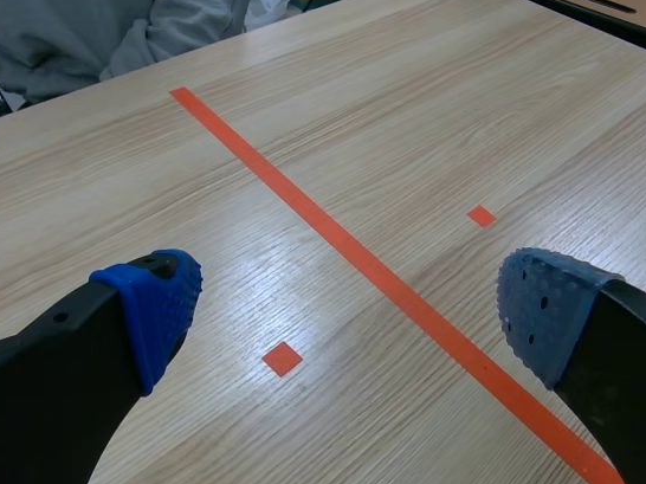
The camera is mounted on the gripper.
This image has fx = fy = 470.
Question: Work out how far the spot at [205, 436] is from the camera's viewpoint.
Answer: About 11 inches.

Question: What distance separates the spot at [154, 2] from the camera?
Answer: About 24 inches.

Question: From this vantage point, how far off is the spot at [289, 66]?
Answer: About 22 inches.

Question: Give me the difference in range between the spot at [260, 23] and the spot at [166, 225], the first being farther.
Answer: About 11 inches.

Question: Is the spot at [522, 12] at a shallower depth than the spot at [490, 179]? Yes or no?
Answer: No.

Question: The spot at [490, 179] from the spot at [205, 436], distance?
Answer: About 13 inches.

